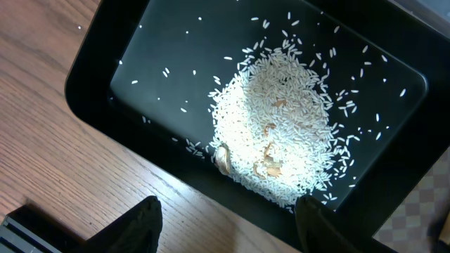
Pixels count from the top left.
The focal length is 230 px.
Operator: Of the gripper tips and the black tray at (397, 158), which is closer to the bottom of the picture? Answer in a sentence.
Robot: The gripper tips are nearer the bottom of the picture than the black tray at (397, 158).
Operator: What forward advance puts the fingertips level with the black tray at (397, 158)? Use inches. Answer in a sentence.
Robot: Projected onto the approach axis, the distance from the fingertips to the black tray at (397, 158) comes to 4in.
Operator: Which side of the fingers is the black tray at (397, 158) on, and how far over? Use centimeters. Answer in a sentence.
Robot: Measured sideways from the fingers, the position of the black tray at (397, 158) is 15cm right.
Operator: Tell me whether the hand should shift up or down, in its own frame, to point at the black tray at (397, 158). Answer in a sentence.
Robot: To aim directly at the black tray at (397, 158), the end effector must shift, in its own frame, down.
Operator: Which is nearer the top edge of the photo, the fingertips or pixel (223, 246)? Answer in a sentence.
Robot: The fingertips are nearer the top of the photo than pixel (223, 246).
